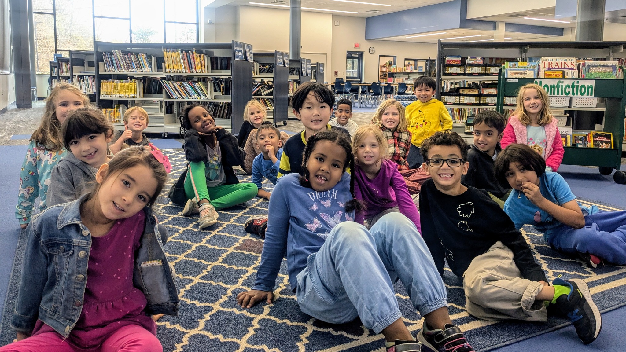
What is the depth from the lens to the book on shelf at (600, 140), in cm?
464.5
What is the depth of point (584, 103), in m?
4.625
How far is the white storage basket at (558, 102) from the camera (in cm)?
466.0
